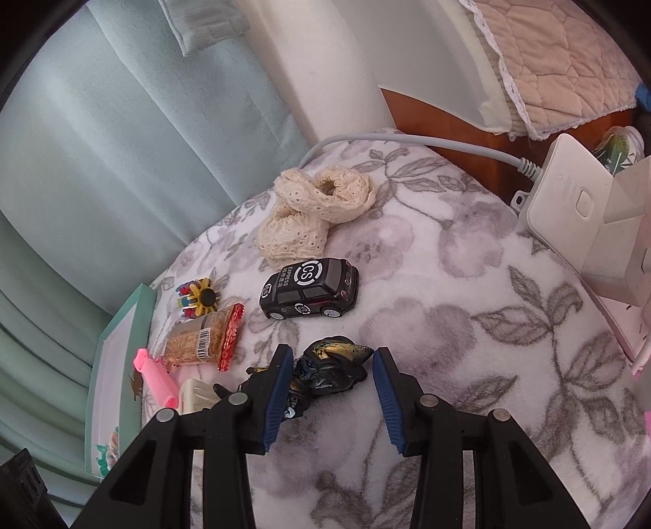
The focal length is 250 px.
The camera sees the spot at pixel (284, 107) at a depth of 23.5 centimetres.
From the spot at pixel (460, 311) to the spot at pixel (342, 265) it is 7.1 centimetres.
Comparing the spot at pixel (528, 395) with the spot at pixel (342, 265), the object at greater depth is the spot at pixel (342, 265).
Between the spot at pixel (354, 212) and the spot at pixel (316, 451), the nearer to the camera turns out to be the spot at pixel (316, 451).
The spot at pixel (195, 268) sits 29.0 centimetres from the camera.
